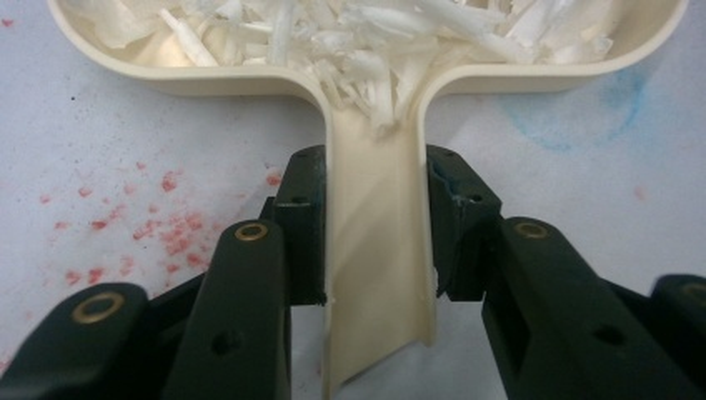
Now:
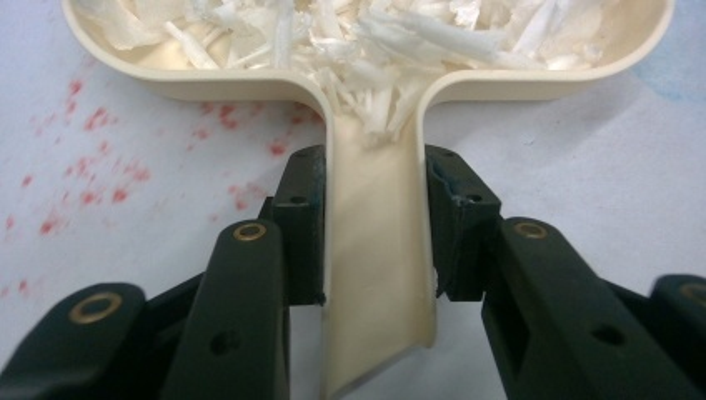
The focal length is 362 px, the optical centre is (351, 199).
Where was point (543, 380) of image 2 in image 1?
on the gripper
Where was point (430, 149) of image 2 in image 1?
on the gripper
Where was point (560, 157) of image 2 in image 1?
hidden
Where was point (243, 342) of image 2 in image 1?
on the gripper
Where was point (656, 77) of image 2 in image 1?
[541, 129]
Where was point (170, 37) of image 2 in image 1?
moved
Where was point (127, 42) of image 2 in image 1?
moved
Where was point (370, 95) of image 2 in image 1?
moved
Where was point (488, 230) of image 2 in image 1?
on the gripper
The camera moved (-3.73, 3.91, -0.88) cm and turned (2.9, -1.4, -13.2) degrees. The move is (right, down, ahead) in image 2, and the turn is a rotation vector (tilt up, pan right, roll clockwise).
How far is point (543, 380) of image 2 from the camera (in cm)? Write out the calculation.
Match in image 1: it moves with the camera, so can't triangulate
Estimated depth: about 5.2 cm
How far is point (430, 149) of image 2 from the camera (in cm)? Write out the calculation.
Match in image 1: it moves with the camera, so can't triangulate
Estimated depth: about 9.4 cm
